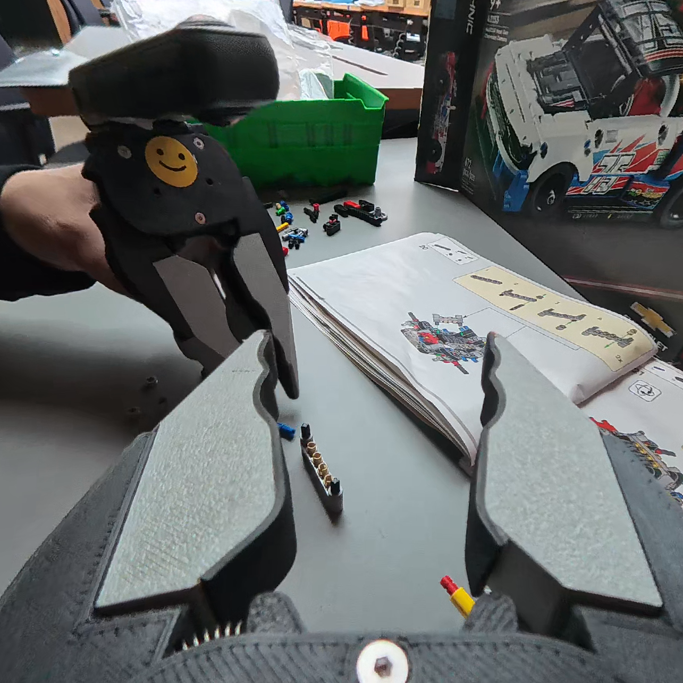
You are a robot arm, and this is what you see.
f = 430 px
Input: Which of pixel (284, 199) and pixel (6, 524) is the camera farther from?
Output: Pixel (284, 199).
Input: Given 1.3 inches, is pixel (35, 556) nearer the camera than that?
Output: No.
Input: Tell me which of pixel (110, 98) and pixel (579, 6) sits nearer to the lens.
Output: Pixel (110, 98).
Input: Compared with pixel (431, 168), is pixel (31, 415) farther from the camera?
Output: No.
